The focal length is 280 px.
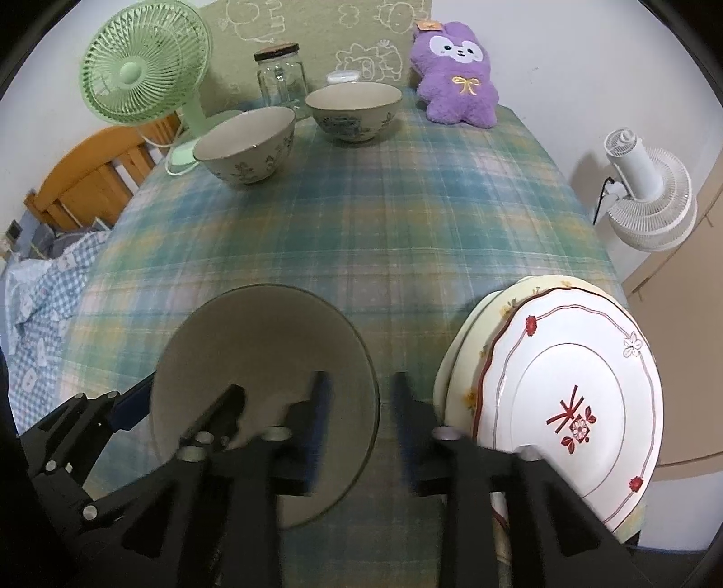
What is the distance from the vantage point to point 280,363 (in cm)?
14.6

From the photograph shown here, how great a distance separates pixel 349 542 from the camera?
0.458 ft

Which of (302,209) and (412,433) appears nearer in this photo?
(412,433)

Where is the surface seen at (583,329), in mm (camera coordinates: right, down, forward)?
(163, 14, 155)

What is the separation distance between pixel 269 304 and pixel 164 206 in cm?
32.6

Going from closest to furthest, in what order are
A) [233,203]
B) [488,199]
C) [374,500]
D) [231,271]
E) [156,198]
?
[374,500]
[231,271]
[488,199]
[233,203]
[156,198]

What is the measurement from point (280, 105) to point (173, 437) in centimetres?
45.8

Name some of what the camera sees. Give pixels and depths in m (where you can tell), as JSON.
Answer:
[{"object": "white fan", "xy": [646, 199]}, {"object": "plain cream bowl", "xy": [262, 344], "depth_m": 0.145}]

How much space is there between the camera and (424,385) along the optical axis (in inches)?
7.37

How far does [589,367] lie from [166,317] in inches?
14.57

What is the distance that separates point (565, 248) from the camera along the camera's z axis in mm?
234

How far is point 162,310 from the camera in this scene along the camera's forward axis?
0.231m

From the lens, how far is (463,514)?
4.6 centimetres

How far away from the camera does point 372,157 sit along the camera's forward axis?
0.310 meters

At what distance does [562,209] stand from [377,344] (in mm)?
288

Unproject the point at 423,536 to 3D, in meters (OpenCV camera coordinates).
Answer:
(0.043, 0.152, 0.138)

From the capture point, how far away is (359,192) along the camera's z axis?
0.279 meters

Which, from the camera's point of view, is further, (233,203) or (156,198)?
(156,198)
